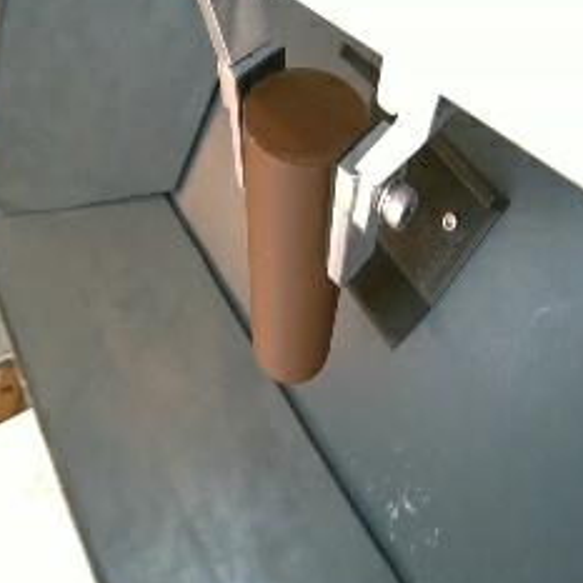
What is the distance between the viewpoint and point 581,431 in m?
0.259

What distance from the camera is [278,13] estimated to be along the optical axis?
0.363 meters

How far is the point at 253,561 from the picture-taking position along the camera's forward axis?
33.7cm

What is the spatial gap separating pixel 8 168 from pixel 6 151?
0.052ft

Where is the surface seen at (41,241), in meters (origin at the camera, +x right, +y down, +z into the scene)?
(-0.295, -0.044, 0.449)

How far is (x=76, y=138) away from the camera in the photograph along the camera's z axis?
0.428m

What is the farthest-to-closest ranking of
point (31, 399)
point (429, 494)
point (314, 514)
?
point (31, 399)
point (314, 514)
point (429, 494)

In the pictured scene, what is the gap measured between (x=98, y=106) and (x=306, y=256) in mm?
372

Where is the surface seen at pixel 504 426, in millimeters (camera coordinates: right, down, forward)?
(154, 73, 285)

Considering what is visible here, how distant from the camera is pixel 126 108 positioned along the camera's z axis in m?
0.415

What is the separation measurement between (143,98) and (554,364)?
0.412 metres

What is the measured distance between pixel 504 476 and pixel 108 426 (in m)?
0.346

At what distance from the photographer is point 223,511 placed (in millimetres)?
350

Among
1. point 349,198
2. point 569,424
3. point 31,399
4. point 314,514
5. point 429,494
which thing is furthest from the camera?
point 31,399

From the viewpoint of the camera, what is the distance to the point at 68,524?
1.232 ft

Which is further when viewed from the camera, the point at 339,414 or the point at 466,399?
the point at 339,414

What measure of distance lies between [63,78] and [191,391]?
28.0 cm

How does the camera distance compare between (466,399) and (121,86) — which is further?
(121,86)

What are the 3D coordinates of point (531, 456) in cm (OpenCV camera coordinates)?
(16.9, 8.7, 27.6)

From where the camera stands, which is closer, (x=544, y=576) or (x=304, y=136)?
(x=304, y=136)

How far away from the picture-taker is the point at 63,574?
1.216ft

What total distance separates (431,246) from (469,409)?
97 millimetres

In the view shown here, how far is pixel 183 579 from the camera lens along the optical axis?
334 millimetres
